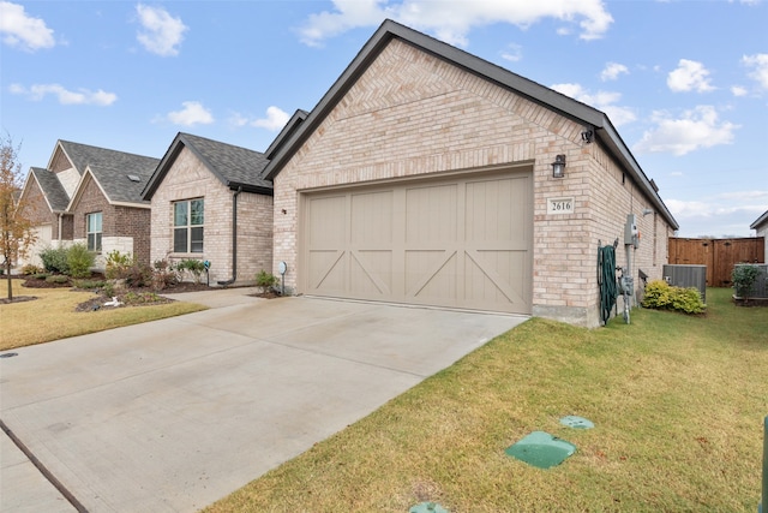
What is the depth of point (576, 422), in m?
3.418
